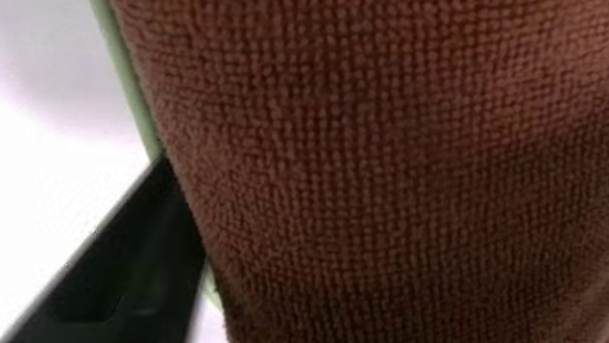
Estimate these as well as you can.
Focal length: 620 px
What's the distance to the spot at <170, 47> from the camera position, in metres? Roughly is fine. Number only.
0.07
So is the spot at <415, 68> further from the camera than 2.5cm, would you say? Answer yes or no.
Yes
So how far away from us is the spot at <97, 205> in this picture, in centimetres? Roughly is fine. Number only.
16
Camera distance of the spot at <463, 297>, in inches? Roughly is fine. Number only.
3
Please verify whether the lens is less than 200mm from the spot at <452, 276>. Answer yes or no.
Yes
